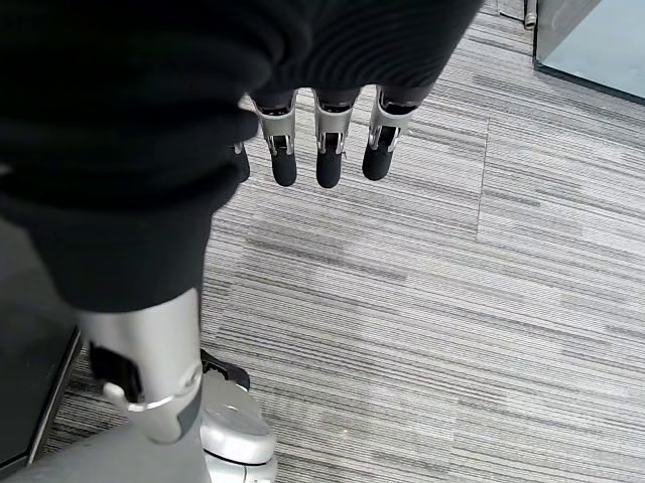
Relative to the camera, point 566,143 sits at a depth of 68.9 centimeters.
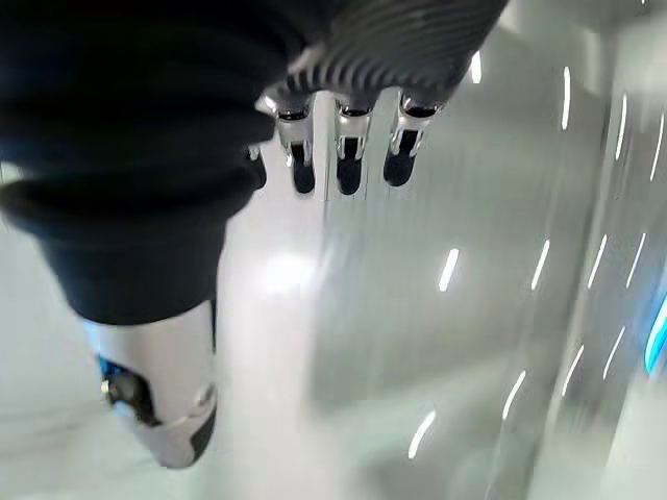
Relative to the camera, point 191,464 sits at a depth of 8.7 centimeters.
